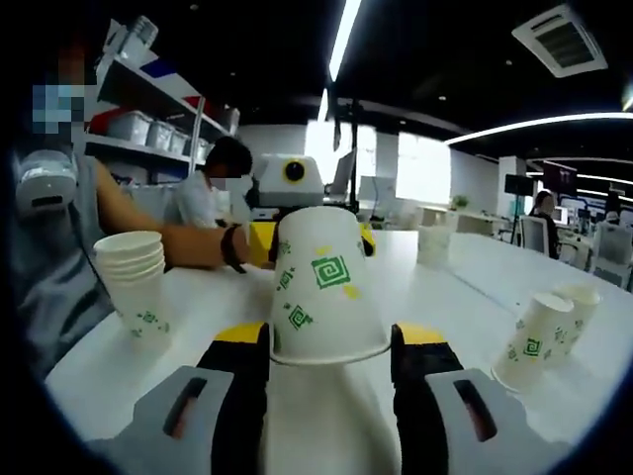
What's the as-the-crow-flies distance from the surface at 429,159 to the surface at 440,98?
Options: 0.57 meters | 1.18 meters | 0.28 meters | 2.45 meters
Answer:
2.45 meters
Is the surface at 471,349 at a shallower depth than the surface at 440,98?
Options: No | Yes
Answer:
Yes
ok so the surface at 393,165 and the surface at 303,222, which one is further away from the camera in this shot
Options: the surface at 393,165 | the surface at 303,222
Answer:
the surface at 393,165
Is it the surface at 355,69 or the surface at 429,159 that's closer to the camera?
Options: the surface at 355,69 | the surface at 429,159
Answer:
the surface at 355,69
